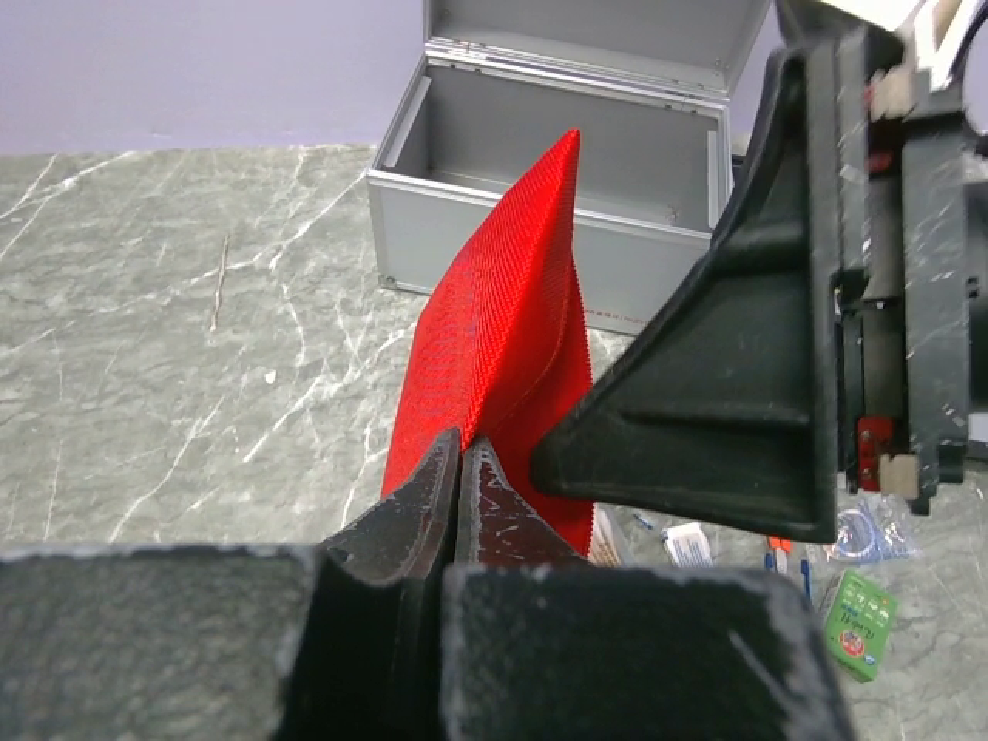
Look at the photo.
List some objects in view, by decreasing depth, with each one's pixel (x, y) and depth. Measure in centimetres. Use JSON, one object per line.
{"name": "silver metal case", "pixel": [647, 85], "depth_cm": 48.8}
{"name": "green card box", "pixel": [859, 616], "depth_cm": 37.5}

